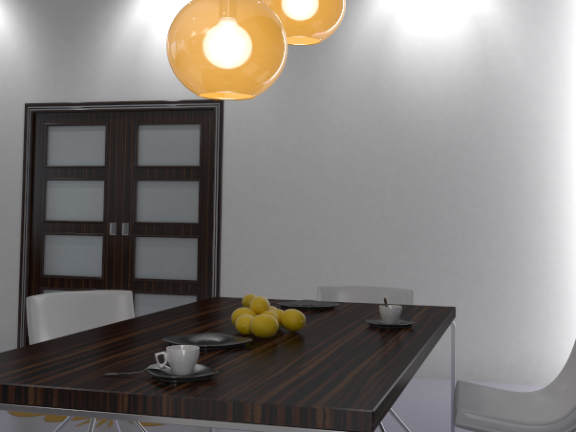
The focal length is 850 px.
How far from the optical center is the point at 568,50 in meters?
5.90

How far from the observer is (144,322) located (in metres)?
3.09

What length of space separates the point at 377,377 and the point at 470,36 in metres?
4.45

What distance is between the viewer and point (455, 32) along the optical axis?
6.11 m

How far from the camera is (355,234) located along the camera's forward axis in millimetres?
6318

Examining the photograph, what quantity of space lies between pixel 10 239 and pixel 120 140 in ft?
4.16

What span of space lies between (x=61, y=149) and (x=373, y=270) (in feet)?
9.13

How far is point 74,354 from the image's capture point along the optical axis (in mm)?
2406

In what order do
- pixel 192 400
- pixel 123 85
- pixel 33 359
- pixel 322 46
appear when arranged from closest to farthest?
pixel 192 400, pixel 33 359, pixel 322 46, pixel 123 85

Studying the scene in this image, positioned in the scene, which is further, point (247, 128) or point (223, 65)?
point (247, 128)

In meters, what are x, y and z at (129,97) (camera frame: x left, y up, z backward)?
(1.28, 0.96, -6.83)

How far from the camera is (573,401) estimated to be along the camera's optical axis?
3109mm

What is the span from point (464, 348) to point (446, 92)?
1852mm

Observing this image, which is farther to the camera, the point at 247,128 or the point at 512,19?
the point at 247,128

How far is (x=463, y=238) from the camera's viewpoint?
6.10 metres

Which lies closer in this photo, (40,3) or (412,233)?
(412,233)

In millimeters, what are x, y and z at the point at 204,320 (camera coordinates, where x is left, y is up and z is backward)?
(306, -384, -3159)

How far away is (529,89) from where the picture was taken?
19.6 feet

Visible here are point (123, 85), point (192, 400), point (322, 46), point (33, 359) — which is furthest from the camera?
point (123, 85)

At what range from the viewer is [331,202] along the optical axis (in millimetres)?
6370

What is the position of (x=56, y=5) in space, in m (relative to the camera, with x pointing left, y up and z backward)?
(1.92, 1.75, -7.01)

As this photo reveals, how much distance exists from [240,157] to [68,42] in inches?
70.6

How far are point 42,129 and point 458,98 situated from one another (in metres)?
3.42
